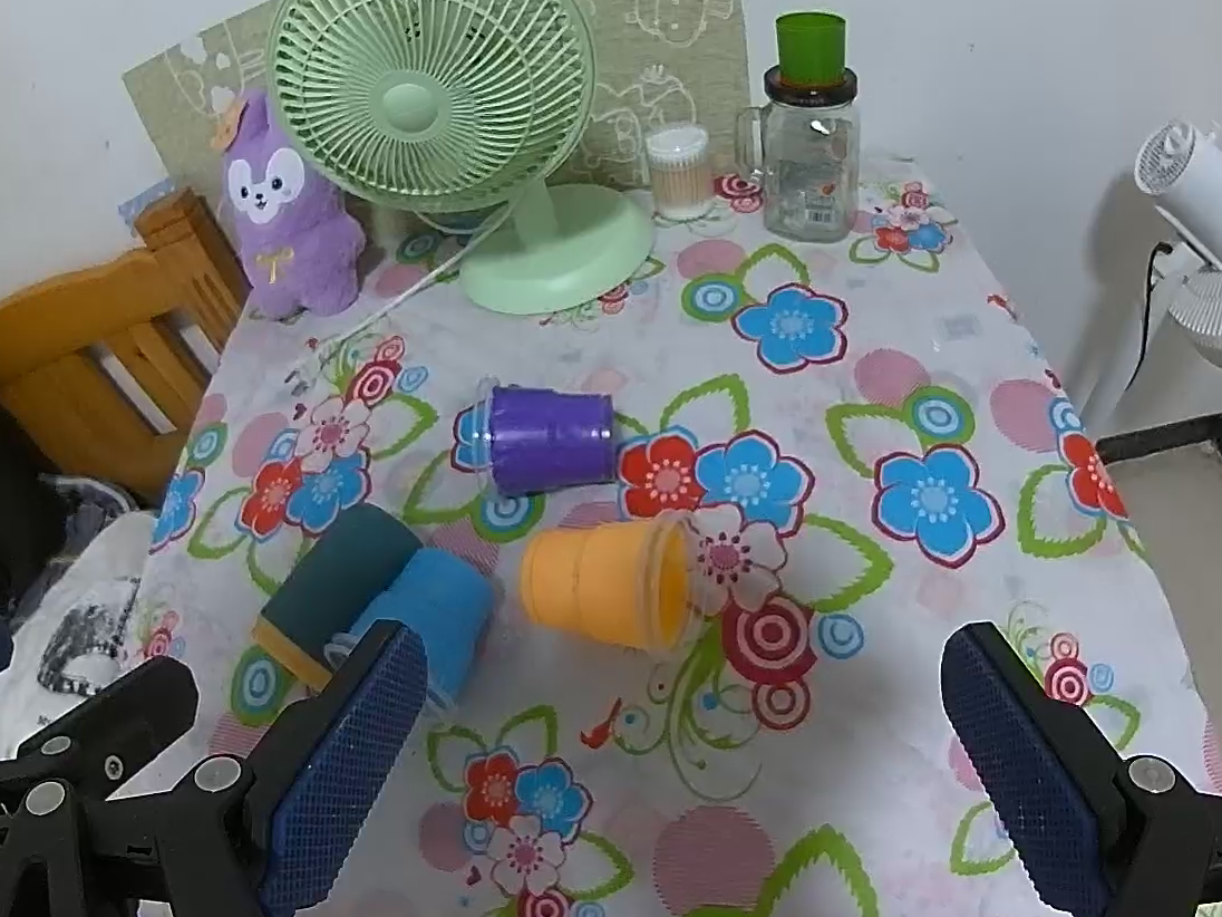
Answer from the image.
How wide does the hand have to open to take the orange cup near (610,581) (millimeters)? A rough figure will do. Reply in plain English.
Side to side, the width of the orange cup near (610,581) is about 58 mm.

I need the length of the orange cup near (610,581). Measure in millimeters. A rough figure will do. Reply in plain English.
The physical length of the orange cup near (610,581) comes to roughly 87 mm.

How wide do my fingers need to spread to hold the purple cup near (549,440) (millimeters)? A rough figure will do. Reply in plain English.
For the purple cup near (549,440), the width is 73 mm.

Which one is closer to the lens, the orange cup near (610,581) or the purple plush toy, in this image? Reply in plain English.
For the orange cup near (610,581) versus the purple plush toy, closer to the camera is the orange cup.

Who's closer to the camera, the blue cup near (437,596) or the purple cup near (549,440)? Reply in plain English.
Checking the blue cup near (437,596) against the purple cup near (549,440), the one with less depth is the blue cup.

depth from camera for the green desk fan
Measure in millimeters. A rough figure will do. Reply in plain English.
Measured from the camera, the green desk fan is 328 mm away.

